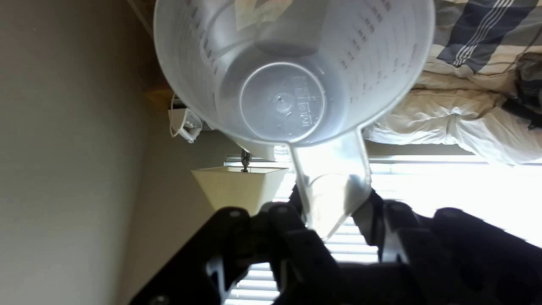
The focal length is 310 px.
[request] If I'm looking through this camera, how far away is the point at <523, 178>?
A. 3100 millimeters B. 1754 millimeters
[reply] B
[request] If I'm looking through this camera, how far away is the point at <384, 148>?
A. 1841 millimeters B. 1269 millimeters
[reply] A
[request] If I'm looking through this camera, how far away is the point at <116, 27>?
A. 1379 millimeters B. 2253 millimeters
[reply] A
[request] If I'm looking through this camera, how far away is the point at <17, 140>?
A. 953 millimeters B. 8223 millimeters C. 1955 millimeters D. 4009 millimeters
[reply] A
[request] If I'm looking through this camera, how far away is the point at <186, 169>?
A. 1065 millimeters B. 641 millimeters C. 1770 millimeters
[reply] C
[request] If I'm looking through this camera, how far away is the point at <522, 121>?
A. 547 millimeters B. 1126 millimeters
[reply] B
